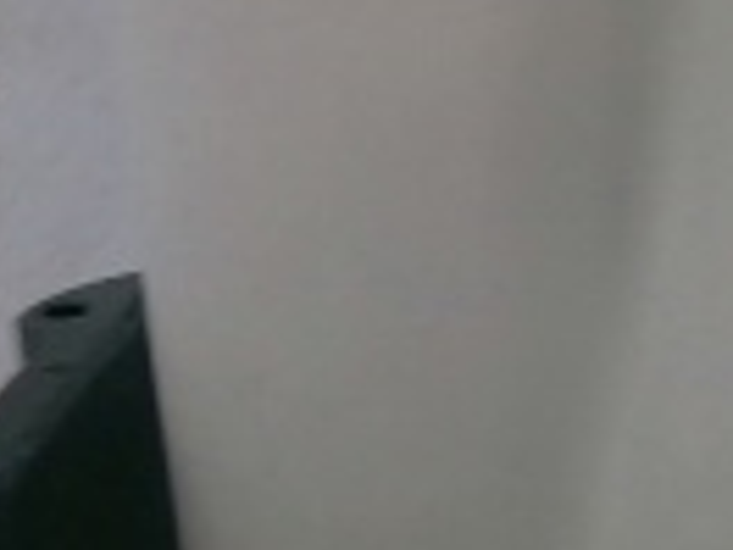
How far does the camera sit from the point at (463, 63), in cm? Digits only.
6.6
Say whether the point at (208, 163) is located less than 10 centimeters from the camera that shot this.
yes
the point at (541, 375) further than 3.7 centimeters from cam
yes
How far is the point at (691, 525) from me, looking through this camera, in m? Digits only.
0.068
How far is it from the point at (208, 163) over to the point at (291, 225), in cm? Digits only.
0.7
